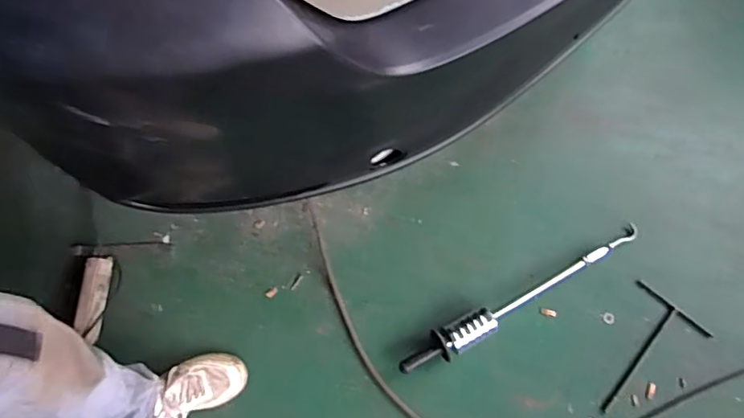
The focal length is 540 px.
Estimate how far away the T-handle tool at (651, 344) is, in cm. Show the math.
Edge pixels: (601, 413), (713, 334)
Real span across the view ≈ 29.5 cm
Span in the image = √((713 − 601)² + (413 − 334)²) = 137 px
Distance from the camera = focal length × real span ÷ span in the image = 540 × 29.5 ÷ 137 = 116.3 cm
